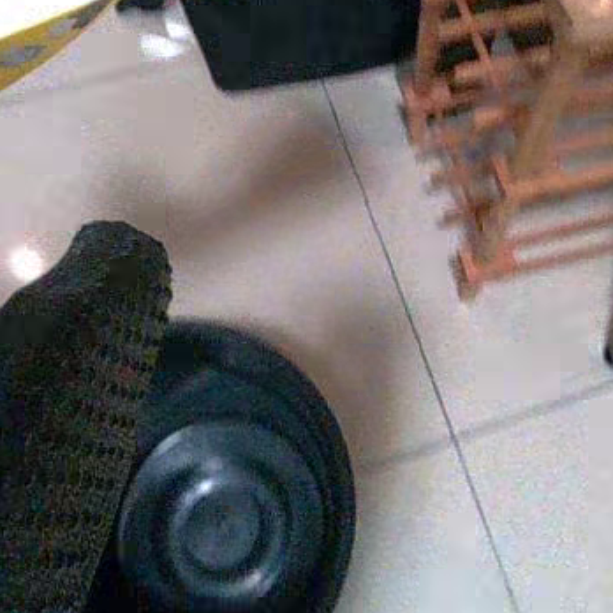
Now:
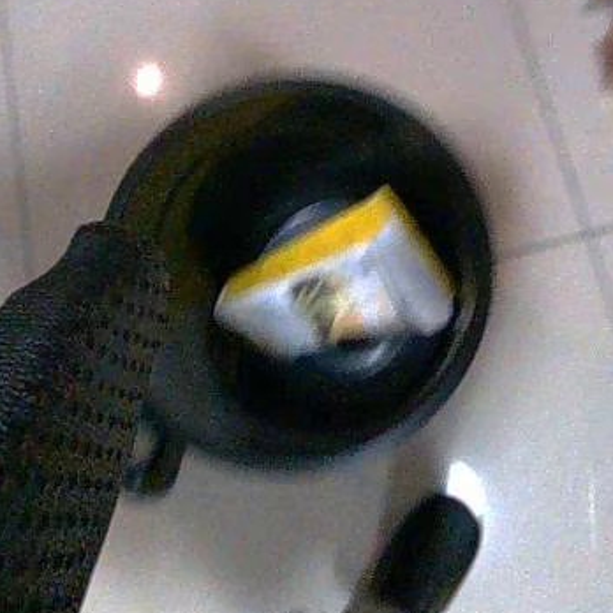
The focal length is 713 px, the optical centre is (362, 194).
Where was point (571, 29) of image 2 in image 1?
[428, 243]
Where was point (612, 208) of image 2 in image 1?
[473, 411]
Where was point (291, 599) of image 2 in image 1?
out of view
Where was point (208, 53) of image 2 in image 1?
hidden
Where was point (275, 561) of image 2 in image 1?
out of view
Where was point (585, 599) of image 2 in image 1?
out of view
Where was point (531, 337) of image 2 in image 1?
[406, 548]
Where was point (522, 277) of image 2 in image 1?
[395, 485]
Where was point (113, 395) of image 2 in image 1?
on the gripper
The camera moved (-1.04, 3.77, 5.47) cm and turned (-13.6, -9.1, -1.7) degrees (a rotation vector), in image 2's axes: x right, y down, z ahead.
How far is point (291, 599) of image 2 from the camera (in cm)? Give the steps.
Match in image 1: out of view, so can't triangulate
Estimated depth: about 60.4 cm
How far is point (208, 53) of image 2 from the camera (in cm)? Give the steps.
Match in image 1: hidden, so can't triangulate
Estimated depth: about 72.5 cm
